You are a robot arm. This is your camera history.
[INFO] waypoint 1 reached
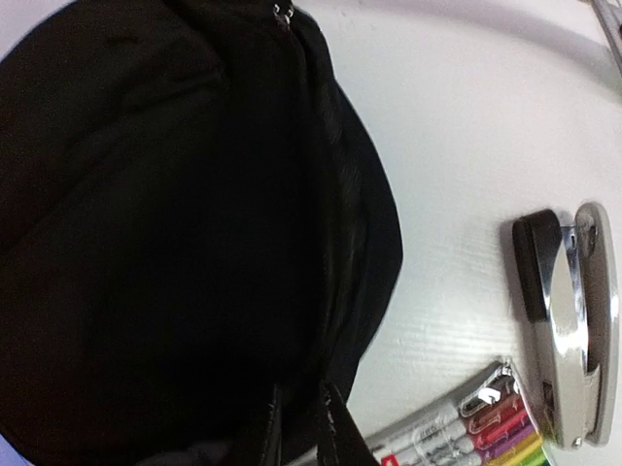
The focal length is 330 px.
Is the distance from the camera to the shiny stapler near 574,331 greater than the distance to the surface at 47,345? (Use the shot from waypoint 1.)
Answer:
no
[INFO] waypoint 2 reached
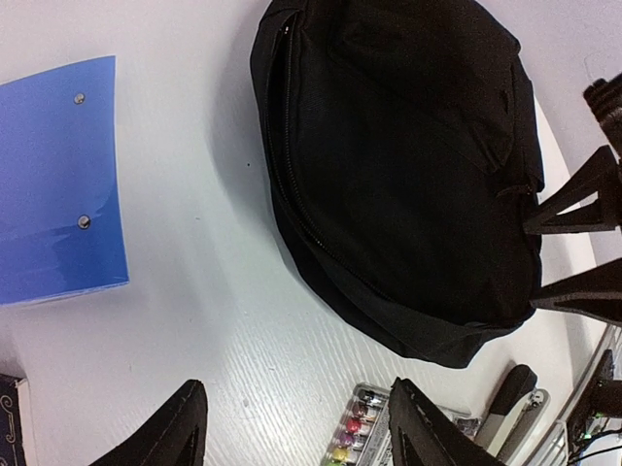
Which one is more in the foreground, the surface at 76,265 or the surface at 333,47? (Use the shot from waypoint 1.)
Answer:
surface at 76,265
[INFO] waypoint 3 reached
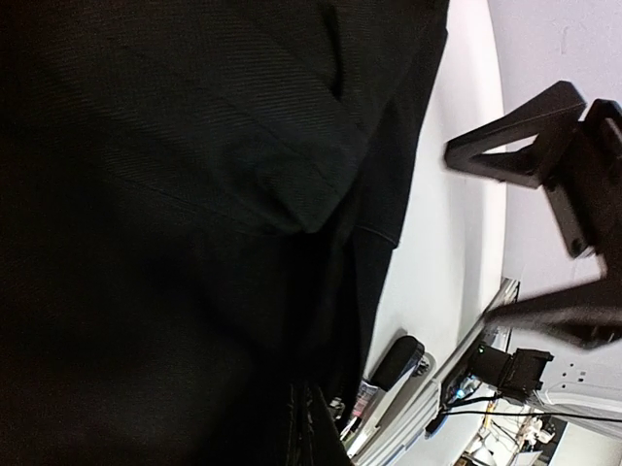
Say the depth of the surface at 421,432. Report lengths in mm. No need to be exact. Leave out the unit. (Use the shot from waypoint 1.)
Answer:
147
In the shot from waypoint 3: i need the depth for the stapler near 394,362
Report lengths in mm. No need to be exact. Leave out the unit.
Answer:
312
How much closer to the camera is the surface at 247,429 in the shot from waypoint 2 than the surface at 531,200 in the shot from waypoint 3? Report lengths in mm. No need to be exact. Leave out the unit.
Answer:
277
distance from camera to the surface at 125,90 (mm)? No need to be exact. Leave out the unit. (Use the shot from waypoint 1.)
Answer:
206
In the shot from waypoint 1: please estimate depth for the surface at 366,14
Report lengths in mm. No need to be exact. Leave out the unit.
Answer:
258
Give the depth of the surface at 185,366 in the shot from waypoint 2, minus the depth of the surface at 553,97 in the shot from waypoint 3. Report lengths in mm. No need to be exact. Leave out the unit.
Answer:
65
